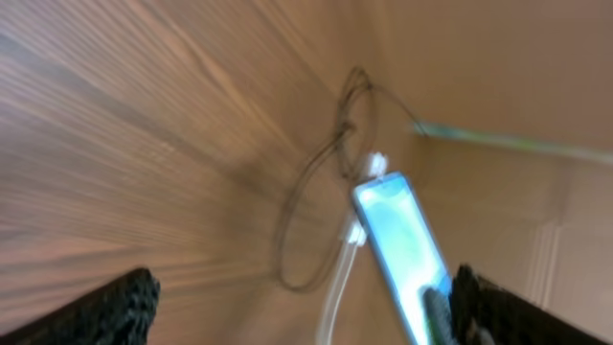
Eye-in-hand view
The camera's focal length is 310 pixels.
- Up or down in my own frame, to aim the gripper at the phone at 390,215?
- Down
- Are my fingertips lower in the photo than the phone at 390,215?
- Yes
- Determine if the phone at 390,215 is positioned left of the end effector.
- No
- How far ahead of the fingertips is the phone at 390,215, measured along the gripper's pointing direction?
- About 15.8 cm
